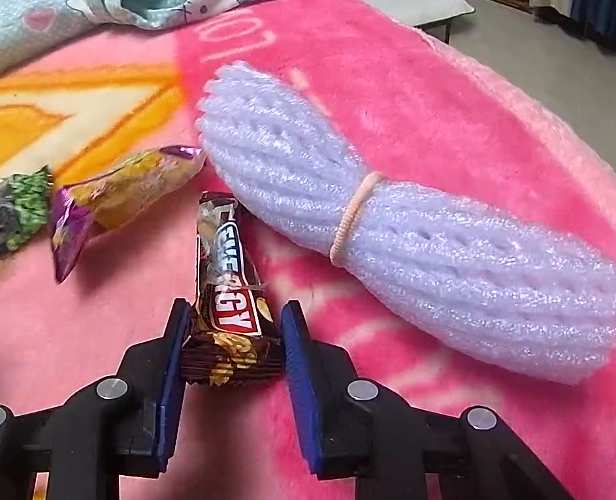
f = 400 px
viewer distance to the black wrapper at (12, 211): 5.5 in
